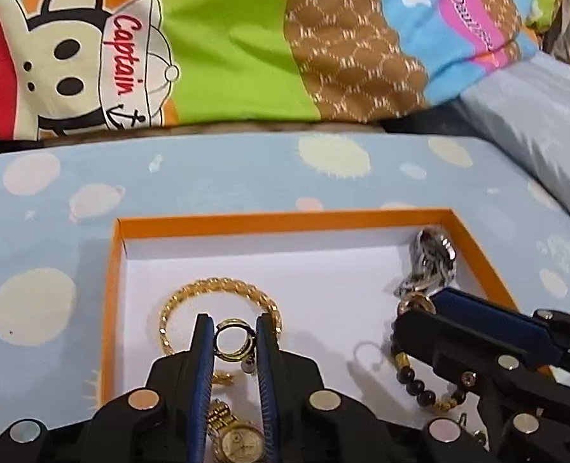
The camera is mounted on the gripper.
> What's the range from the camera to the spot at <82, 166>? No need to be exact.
25 centimetres.
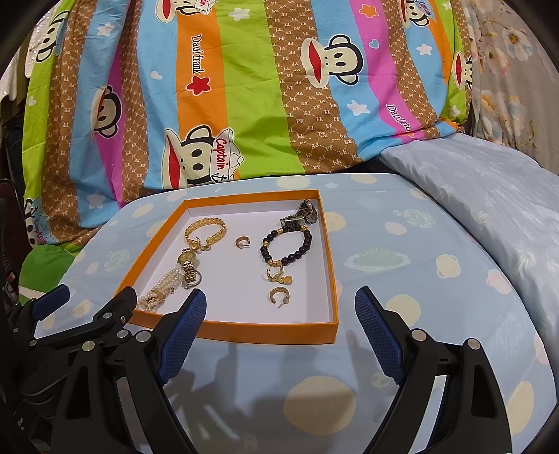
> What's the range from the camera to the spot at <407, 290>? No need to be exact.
18 centimetres.
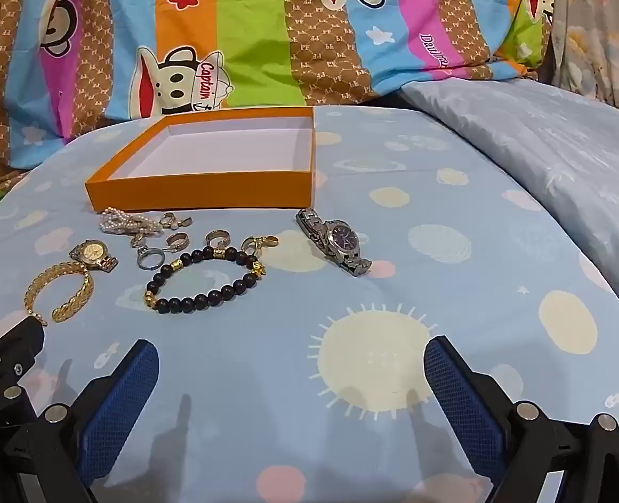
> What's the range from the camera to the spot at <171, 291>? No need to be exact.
19 centimetres.
